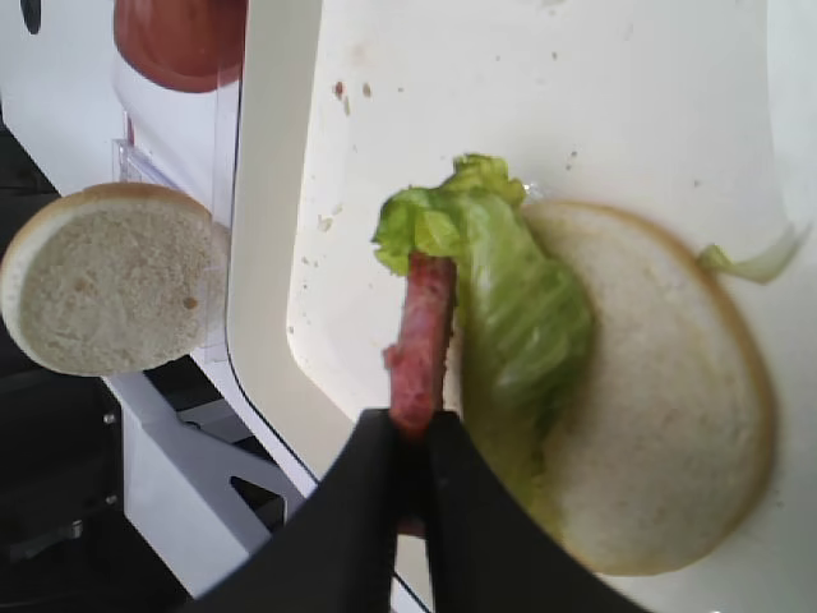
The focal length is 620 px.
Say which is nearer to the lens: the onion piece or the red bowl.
That would be the onion piece.
